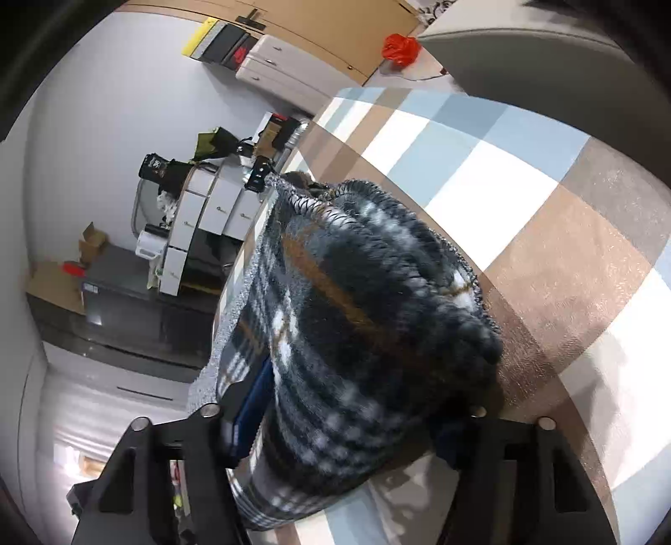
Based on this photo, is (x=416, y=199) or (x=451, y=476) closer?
(x=451, y=476)

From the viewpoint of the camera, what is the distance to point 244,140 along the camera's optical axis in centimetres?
125.0

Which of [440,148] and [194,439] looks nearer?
[194,439]

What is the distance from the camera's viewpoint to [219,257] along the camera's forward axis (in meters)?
1.67

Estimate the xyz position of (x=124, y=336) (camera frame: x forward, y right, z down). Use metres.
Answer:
(1.570, -1.776, 0.398)

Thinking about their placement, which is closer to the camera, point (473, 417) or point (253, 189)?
point (473, 417)

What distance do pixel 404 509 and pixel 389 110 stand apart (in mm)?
339

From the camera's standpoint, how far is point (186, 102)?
109.0cm

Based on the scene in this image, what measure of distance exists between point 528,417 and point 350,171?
0.27 meters

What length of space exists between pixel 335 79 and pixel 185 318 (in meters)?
1.80

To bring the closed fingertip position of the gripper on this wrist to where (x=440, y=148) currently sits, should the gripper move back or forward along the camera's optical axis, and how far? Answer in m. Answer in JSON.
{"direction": "forward", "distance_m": 0.029}

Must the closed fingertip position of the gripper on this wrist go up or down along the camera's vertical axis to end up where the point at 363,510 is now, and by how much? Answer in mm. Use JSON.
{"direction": "down", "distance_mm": 103}

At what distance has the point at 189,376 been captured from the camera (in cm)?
214.5

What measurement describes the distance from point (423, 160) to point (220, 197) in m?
1.31

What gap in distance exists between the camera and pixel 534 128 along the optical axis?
96mm

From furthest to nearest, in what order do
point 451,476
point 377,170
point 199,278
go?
point 199,278
point 377,170
point 451,476

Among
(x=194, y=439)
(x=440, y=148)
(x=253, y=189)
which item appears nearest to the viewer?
(x=194, y=439)

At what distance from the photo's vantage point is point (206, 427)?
2.55 inches

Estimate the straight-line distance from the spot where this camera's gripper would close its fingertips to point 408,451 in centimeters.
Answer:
6.1

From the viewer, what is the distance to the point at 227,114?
1.25m

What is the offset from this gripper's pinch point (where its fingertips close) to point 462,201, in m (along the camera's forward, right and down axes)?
(0.004, 0.069, -0.087)

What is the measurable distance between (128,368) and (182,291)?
3.823 ft

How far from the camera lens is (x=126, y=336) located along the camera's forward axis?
5.148ft

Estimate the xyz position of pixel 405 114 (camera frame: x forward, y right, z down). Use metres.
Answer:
(0.204, 0.062, -0.167)

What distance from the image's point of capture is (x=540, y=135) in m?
0.09

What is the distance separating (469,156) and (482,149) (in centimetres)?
1.1

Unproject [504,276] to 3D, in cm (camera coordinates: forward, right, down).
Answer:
(10.3, 7.5, -0.5)
